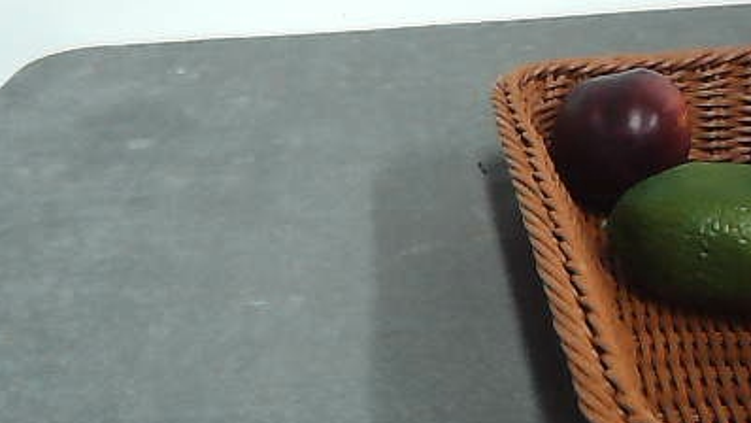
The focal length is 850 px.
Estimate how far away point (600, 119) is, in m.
0.372
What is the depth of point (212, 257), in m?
0.412
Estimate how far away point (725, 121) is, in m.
0.425
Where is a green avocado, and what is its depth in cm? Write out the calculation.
Position in the image: (712, 236)
Edges: (733, 163), (733, 310)
Size in the image = 310 − 163 = 147 px
Real size ≈ 5.5 cm
Depth = focal length × real size ÷ size in the image = 850 × 5.5 ÷ 147 = 31.8 cm
